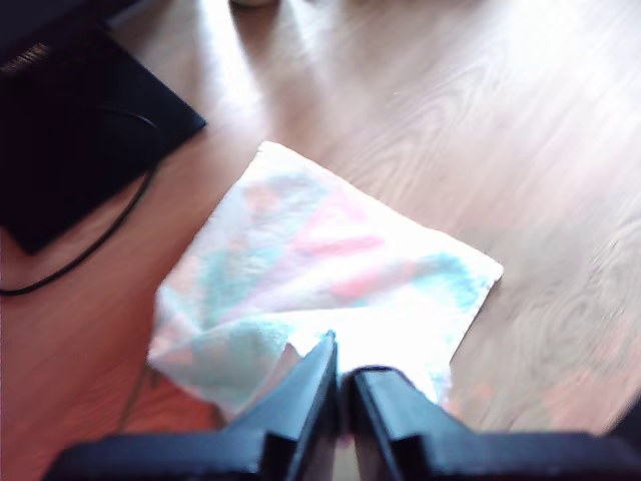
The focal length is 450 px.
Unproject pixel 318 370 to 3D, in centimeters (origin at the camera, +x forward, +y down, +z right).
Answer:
(10.4, 2.8, -0.2)

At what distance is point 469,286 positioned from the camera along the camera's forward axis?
1.149 ft

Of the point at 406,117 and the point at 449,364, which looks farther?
the point at 406,117

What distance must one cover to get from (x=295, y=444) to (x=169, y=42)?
1.537 ft

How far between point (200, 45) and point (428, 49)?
22.5 cm

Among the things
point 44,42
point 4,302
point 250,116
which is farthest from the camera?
point 250,116

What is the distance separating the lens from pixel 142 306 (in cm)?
33.8

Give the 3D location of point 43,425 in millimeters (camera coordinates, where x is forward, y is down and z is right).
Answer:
(302, 119, -189)

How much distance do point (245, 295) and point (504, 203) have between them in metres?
0.226

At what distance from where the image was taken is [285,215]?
37.2 cm

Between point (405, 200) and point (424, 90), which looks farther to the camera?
point (424, 90)

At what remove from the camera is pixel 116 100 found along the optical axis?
0.408m

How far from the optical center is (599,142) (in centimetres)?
40.9

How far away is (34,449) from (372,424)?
1.000ft

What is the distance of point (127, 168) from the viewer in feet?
1.249

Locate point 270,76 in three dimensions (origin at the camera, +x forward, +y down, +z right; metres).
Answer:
(0.435, -0.162, -0.054)

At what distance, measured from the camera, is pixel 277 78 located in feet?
1.422

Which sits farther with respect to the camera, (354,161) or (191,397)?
(354,161)

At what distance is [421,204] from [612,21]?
1.026 ft

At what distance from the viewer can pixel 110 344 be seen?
1.070ft

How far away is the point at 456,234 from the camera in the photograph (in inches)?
14.50

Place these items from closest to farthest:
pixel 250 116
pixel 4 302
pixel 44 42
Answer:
1. pixel 44 42
2. pixel 4 302
3. pixel 250 116

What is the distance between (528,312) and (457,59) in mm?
256
